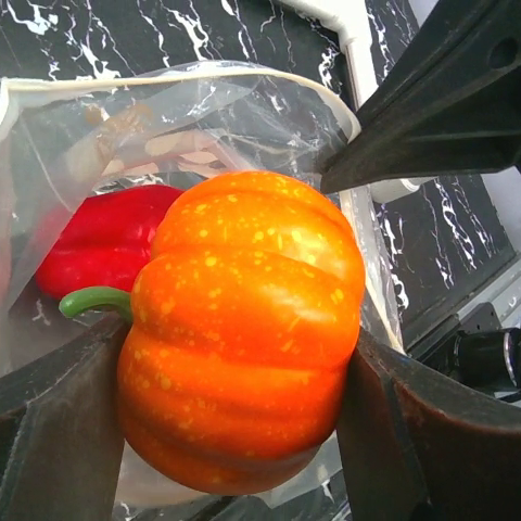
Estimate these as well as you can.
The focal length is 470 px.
<question>To centre the red pepper at (98, 255) in the photo, should the red pepper at (98, 255) be slid right or left, as seen from the camera? Return JSON.</question>
<answer>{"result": "right"}</answer>
<question>Which of the red pepper at (98, 255) or the orange pumpkin could a straight wire from the camera reach only using the longer length? Return JSON.</question>
<answer>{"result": "the red pepper"}</answer>
<question>A vertical partition drawn in the image halfway between the red pepper at (98, 255) and the orange pumpkin splits the picture in two. Which part holds the red pepper at (98, 255): right or left? Return JSON.</question>
<answer>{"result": "left"}</answer>
<question>With view-space z negative in front of the camera, would the orange pumpkin or the red pepper at (98, 255) have a z of greater magnitude? Answer the orange pumpkin or the red pepper at (98, 255). Return JSON.</question>
<answer>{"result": "the red pepper"}</answer>
